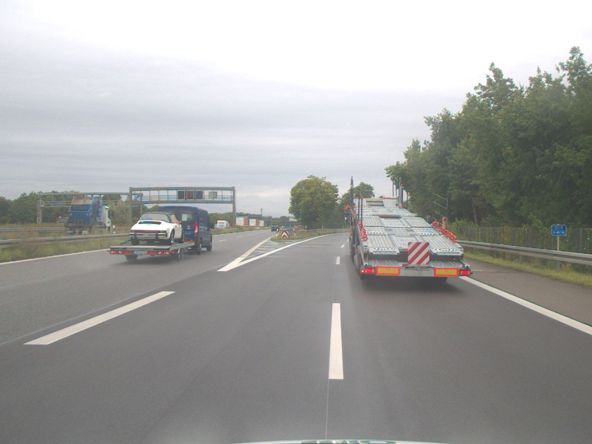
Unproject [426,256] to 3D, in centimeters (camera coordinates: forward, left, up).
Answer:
(1313, -288, -74)

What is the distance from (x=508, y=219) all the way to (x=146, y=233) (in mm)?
24037

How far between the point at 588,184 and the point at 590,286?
10.9 meters

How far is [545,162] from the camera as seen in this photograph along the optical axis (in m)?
28.1

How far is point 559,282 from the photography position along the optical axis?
16.8 m

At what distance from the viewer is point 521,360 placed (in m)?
6.94

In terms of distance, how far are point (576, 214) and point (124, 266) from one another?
67.5ft

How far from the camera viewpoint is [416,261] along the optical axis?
1320cm

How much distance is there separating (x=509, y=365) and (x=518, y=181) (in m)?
30.3

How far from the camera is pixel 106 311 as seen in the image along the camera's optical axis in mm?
10751

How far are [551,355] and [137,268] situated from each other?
16.0 m

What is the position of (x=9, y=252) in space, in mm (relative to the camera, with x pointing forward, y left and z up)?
(23435, 11034, -1109)

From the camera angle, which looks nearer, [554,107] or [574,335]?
[574,335]

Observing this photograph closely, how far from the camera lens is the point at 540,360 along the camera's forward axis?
6926 millimetres

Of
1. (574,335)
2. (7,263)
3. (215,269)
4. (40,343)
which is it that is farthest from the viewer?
(7,263)

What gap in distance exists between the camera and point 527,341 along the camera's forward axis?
26.4 ft

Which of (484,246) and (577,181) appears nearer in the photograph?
(577,181)

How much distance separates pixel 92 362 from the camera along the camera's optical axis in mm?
6788

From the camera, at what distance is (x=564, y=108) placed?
27118 mm

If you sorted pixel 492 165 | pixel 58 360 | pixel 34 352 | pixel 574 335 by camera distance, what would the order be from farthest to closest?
pixel 492 165 > pixel 574 335 > pixel 34 352 > pixel 58 360

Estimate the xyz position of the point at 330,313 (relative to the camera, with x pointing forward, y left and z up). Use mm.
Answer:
(10434, -614, -1521)

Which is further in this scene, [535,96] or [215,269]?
[535,96]

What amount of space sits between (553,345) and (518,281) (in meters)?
9.77
